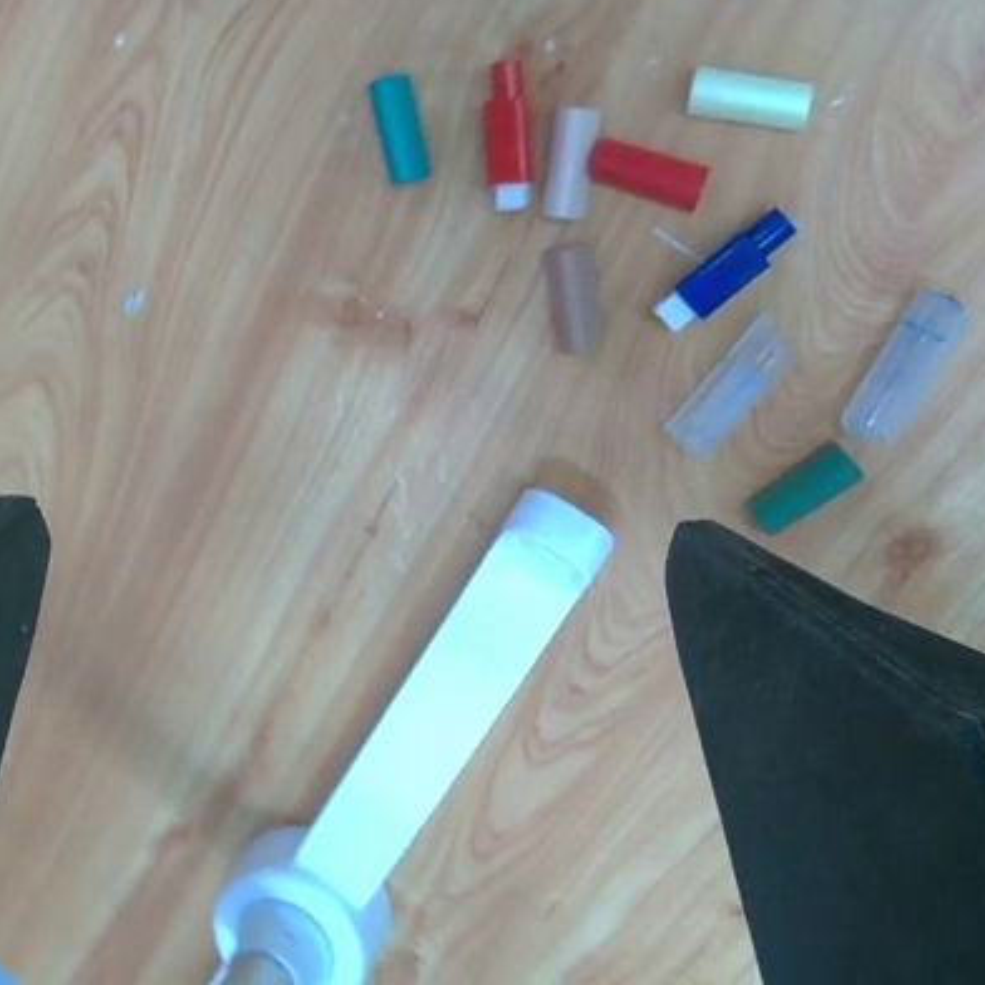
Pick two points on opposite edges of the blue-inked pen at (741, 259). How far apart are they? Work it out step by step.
True size ≈ 4.2 cm
Edge pixels: (663, 323), (790, 221)
Size in pixels = √((790 - 663)² + (323 - 221)²) = 163 px
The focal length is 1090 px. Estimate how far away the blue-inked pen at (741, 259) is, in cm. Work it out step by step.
Distance = focal length · true size / size in pixels = 1090 · 4.2 / 163 = 28.1 cm
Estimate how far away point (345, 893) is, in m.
0.360
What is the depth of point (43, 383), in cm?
37.6
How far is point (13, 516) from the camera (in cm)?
13.9
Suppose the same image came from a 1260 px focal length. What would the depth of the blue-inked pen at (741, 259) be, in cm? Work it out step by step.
Distance = focal length · true size / size in pixels = 1260 · 4.2 / 163 = 32.5 cm
